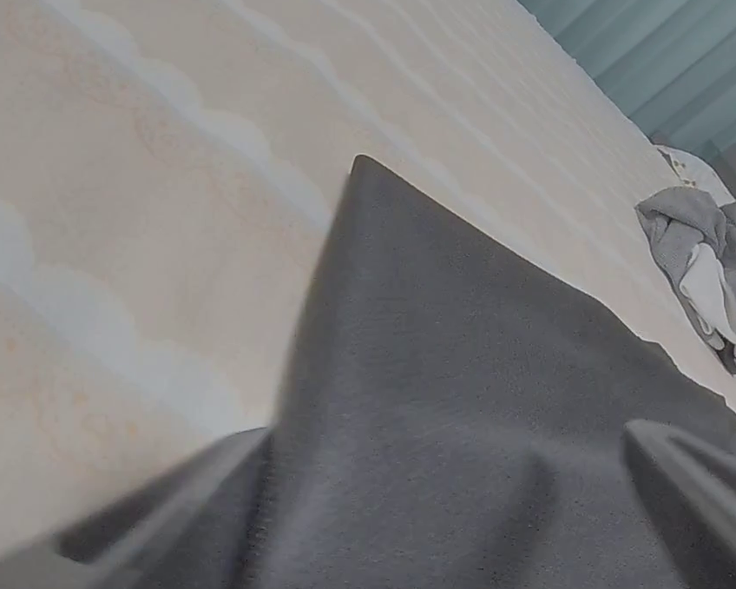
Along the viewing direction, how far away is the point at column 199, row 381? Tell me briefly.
Approximately 4.0 inches.
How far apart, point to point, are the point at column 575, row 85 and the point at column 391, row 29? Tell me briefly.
roughly 25.4 inches
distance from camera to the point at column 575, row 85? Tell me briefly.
It's about 29.5 inches away.
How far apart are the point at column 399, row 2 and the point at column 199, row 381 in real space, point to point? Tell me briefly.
About 13.4 inches, straight-line.
